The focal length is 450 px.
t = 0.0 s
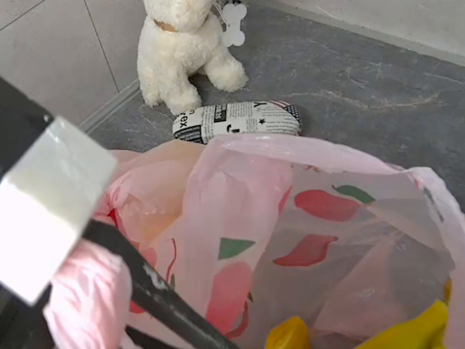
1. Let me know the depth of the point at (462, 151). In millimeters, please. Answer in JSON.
{"result_mm": 567}
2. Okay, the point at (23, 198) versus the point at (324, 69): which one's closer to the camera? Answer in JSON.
{"result": "point at (23, 198)"}
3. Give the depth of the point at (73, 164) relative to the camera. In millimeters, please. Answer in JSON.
{"result_mm": 102}
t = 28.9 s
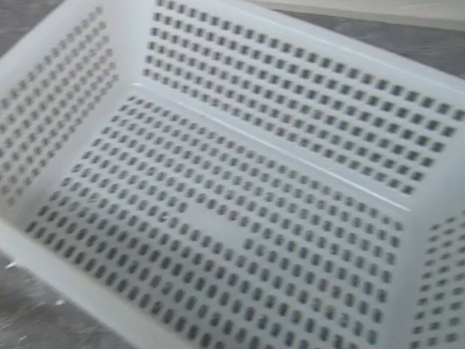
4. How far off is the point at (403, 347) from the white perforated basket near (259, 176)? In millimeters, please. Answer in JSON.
{"result_mm": 148}
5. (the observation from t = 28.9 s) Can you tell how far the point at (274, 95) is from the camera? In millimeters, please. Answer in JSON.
{"result_mm": 406}
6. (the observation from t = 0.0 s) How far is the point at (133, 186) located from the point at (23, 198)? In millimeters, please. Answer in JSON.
{"result_mm": 318}
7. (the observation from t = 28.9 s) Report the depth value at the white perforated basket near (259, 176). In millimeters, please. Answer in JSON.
{"result_mm": 413}
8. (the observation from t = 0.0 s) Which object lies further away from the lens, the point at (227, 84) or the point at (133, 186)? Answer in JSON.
{"result": "point at (227, 84)"}
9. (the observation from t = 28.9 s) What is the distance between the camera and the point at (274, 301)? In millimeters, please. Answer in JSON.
{"result_mm": 358}
